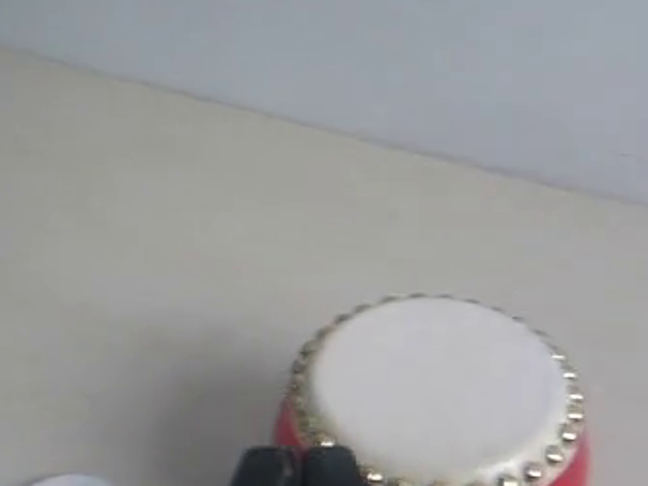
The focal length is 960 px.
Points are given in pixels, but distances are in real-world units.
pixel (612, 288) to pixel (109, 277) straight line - 12.7in
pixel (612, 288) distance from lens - 24.1in
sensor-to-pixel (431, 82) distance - 27.8in
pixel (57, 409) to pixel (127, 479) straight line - 2.7in
